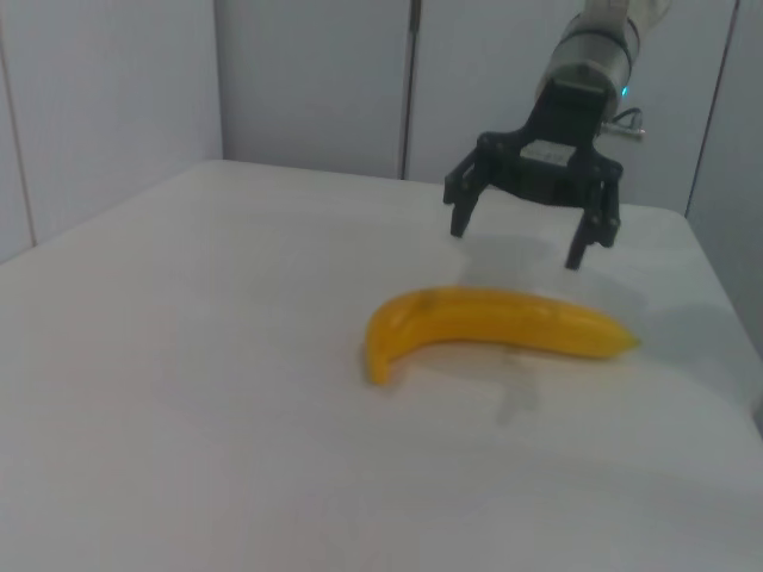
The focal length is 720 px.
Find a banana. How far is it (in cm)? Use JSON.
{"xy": [501, 323], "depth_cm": 48.8}
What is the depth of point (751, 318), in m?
0.861
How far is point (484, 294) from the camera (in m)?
0.496
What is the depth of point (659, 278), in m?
0.622
